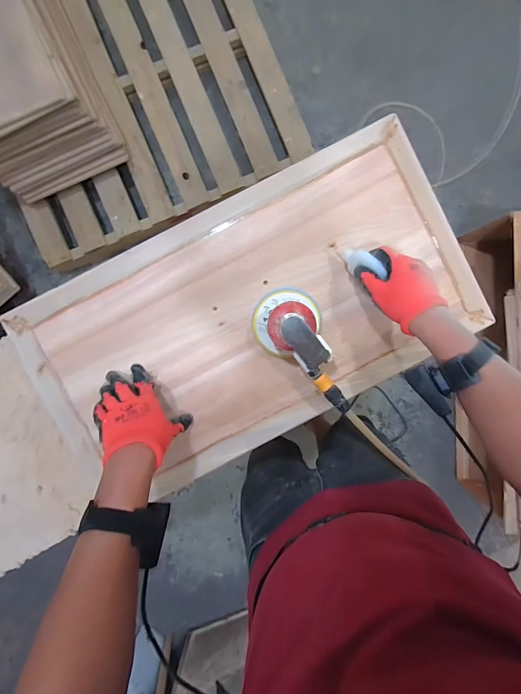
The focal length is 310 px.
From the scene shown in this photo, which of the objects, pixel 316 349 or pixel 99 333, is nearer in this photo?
pixel 316 349

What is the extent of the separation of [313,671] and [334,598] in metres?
0.059

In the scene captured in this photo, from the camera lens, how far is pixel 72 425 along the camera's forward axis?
562mm

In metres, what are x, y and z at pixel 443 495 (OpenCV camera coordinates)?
(0.745, 0.593, 1.247)

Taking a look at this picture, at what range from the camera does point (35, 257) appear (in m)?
1.341

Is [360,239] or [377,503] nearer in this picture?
[377,503]

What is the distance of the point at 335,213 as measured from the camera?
506 millimetres

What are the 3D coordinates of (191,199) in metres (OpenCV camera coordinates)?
(-0.262, -0.580, 1.195)

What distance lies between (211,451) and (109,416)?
178 millimetres

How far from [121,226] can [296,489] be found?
44.60 inches

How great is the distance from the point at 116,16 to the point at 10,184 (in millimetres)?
767

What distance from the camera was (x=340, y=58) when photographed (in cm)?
118.0

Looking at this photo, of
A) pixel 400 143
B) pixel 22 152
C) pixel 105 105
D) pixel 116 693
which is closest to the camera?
pixel 116 693

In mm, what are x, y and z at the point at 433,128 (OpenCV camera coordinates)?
(686, -866, 1131)

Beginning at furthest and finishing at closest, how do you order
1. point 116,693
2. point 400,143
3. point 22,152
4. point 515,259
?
point 22,152 > point 515,259 > point 400,143 > point 116,693

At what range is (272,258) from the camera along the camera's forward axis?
0.519 metres

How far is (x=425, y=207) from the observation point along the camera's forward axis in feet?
1.649

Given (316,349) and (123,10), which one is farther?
(123,10)

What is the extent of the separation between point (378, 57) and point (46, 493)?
6.214 ft

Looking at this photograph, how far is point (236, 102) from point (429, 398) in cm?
126.1

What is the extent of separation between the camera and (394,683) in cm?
20.2

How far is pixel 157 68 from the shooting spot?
1155mm

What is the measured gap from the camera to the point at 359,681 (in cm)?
21.0
